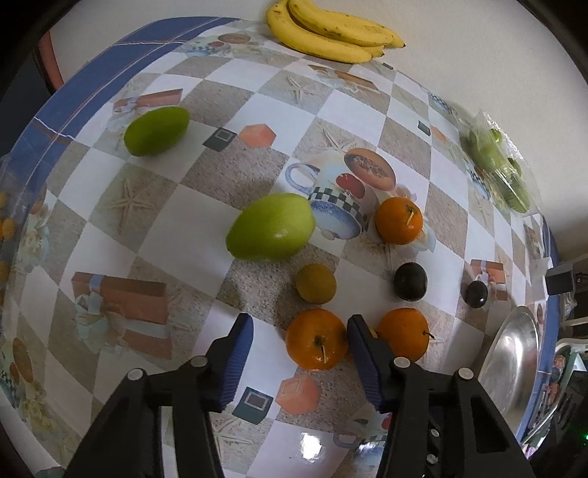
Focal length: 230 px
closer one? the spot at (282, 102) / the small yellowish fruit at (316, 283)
small yellowish fruit at (316, 283)
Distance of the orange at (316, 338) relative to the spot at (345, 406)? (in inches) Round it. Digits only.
3
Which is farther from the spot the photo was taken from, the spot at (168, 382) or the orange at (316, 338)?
orange at (316, 338)
